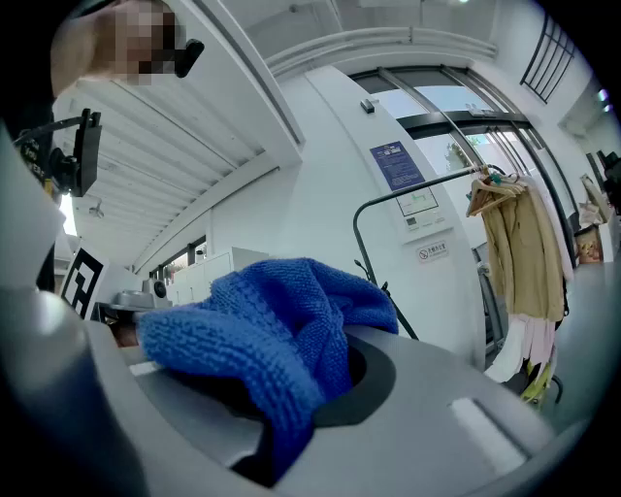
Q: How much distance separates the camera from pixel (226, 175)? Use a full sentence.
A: The distance between the camera and pixel (226, 175) comes out to 147.7 cm.
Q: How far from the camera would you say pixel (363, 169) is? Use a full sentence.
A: From the viewpoint of this photo, pixel (363, 169) is 110.5 cm away.
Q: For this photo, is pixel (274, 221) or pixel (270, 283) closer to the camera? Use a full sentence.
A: Comparing pixel (274, 221) and pixel (270, 283), the smaller distance from the camera belongs to pixel (270, 283).
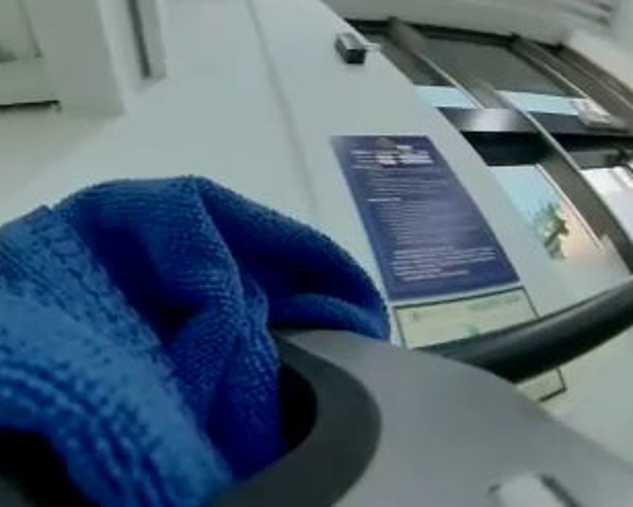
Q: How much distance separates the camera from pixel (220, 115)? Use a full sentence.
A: The distance between the camera and pixel (220, 115) comes out to 81.1 cm.
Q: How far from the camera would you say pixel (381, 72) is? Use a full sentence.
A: From the viewpoint of this photo, pixel (381, 72) is 108.7 cm away.
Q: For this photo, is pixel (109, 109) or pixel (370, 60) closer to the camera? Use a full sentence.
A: Comparing pixel (109, 109) and pixel (370, 60), the smaller distance from the camera belongs to pixel (109, 109).
